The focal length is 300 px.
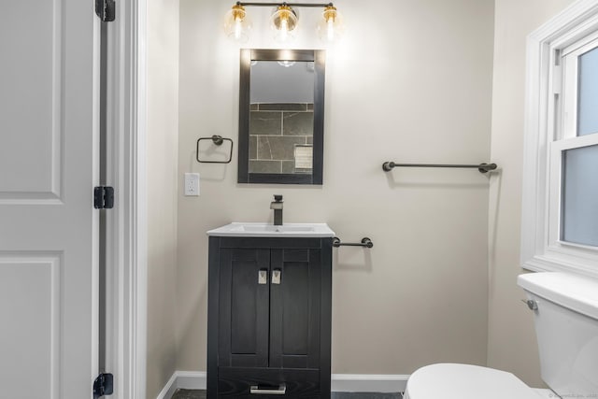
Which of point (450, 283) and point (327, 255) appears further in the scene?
point (450, 283)

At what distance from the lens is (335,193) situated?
173 centimetres

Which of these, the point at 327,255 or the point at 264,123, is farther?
the point at 264,123

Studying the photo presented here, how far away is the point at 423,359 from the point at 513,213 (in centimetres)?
93

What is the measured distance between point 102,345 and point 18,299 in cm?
36

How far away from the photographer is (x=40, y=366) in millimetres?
1183

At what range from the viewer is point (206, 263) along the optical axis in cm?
174

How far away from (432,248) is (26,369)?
193cm

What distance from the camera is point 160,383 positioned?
1.53 meters

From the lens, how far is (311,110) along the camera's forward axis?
1.71m

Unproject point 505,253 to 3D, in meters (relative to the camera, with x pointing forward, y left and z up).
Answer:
(1.59, -1.08, -0.28)

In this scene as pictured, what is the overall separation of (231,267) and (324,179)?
0.73 meters

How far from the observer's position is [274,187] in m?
1.74

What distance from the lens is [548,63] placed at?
4.60 feet

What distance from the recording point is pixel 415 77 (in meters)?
1.72

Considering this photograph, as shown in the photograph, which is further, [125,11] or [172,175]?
[172,175]

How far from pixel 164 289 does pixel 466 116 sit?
1.91 metres

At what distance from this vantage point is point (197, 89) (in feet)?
5.67

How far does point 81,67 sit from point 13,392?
129cm

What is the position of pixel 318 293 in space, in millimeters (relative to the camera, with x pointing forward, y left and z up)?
(1301, -82, -404)

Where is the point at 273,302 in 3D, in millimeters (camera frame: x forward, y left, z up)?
(1306, 110, -442)
